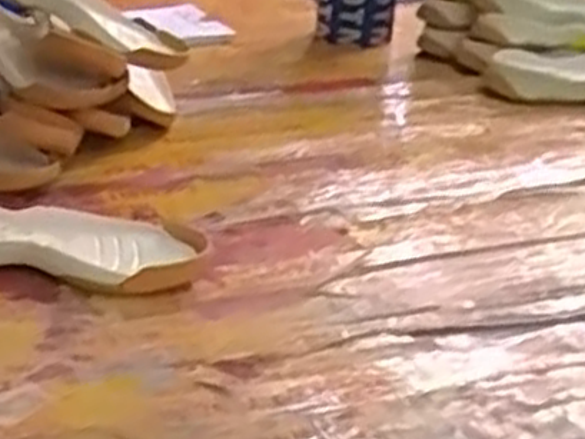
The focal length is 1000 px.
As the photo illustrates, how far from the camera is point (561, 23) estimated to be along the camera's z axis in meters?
1.38

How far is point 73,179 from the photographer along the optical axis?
984 mm

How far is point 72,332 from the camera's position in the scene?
722 millimetres

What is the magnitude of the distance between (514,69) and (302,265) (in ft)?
1.88

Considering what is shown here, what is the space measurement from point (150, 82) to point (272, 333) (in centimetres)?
47.6

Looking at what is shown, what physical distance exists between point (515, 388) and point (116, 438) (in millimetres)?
276

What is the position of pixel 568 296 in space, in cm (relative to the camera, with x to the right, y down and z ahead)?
(21.2, 6.2, 84.3)

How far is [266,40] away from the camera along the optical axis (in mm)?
1495

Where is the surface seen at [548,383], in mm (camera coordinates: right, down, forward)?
(171, 113, 728)

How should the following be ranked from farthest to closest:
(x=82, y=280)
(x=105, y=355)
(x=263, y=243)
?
(x=263, y=243) > (x=82, y=280) > (x=105, y=355)

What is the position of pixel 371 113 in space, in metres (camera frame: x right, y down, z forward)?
(0.087, -0.122, 1.216)

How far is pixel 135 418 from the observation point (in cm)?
63.9

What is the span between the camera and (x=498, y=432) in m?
0.68

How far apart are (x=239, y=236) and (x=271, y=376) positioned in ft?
0.73

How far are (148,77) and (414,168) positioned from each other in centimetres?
30.8

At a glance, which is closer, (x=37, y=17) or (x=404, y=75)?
(x=37, y=17)

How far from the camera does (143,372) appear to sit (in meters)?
0.69

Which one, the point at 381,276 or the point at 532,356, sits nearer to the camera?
the point at 532,356

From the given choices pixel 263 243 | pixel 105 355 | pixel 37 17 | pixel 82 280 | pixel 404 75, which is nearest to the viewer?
pixel 105 355

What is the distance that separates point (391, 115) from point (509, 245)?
333mm

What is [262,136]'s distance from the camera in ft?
3.70

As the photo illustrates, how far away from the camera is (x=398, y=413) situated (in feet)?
2.22

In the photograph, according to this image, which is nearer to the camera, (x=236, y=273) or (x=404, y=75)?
(x=236, y=273)
